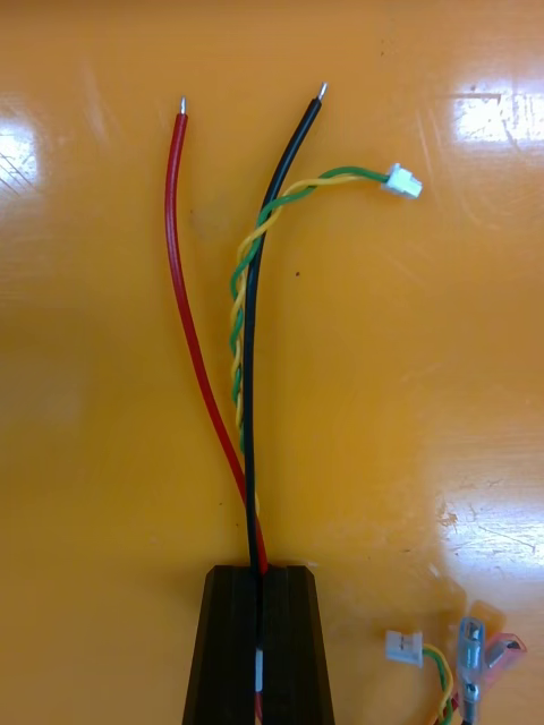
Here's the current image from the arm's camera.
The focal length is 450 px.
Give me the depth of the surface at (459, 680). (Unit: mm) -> around 102 mm
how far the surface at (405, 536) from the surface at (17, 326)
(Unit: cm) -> around 9.2 cm
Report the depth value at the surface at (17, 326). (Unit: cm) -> around 8.5 cm
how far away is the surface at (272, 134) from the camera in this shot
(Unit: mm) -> around 76 mm
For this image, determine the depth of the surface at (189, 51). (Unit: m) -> around 0.072 m
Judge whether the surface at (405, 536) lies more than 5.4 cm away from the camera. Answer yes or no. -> yes
